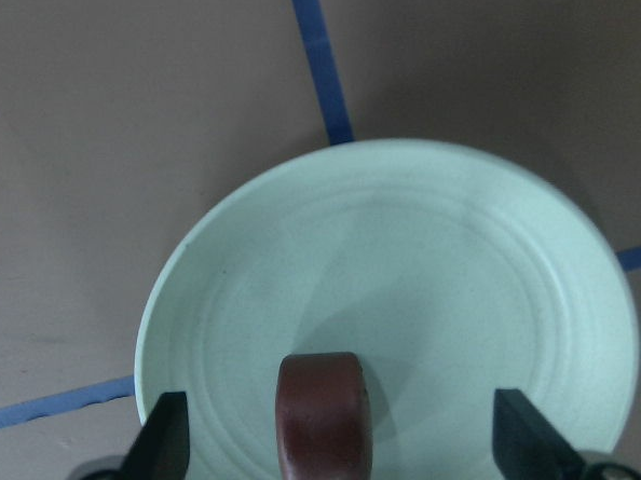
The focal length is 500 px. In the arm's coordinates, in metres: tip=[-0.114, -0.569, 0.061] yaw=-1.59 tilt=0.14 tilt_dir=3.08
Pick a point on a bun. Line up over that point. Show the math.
Bun: pixel (321, 415)
Spot straight below the gripper: (328, 323)
Error right in the image ≈ -0.005 m
Error up in the image ≈ -0.022 m
Image right, in the arm's axes = (cos(yaw), sin(yaw)) = (cos(-1.59), sin(-1.59)) = (-0.019, -1.000)
Image up, in the arm's axes = (-sin(yaw), cos(yaw)) = (1.000, -0.019)
Move = error right · image right + error up · image up = -0.005 · (-0.019, -1.000) + (-0.022) · (1.000, -0.019) = (-0.022, 0.005) m
Goal = tip + move = (-0.114, -0.569) + (-0.022, 0.005) = (-0.136, -0.564) m
Length of the move = √((-0.022)² + 0.005²) = 0.023 m
Already lined up (within 0.02 m)? 0.023 ≥ 0.02, so no
